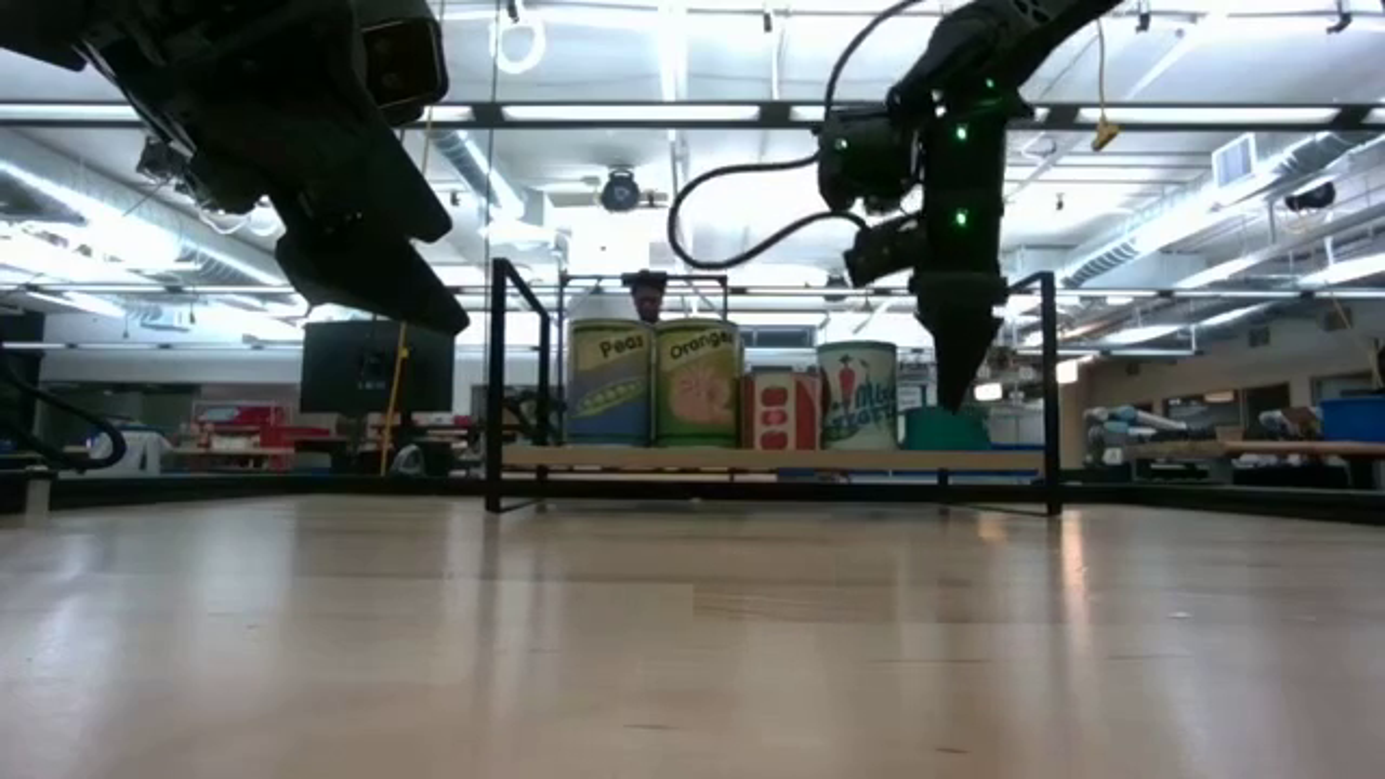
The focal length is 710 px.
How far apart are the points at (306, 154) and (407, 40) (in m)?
0.101
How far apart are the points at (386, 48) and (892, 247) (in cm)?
35.2
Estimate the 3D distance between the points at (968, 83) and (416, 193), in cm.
42.0
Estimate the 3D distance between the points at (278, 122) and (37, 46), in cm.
16.9
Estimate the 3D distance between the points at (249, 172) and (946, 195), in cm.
42.3
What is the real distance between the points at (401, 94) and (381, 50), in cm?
2.6
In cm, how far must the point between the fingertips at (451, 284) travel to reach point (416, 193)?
4.5
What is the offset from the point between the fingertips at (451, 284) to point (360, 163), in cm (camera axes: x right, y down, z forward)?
-1.4, -3.2, -4.3
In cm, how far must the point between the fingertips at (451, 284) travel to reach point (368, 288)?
5.7
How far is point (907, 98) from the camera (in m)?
0.510
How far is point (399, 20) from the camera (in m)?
0.280
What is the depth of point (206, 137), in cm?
25.3
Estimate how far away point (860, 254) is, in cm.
51.2
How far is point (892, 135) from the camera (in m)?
0.514
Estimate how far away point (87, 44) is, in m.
0.262
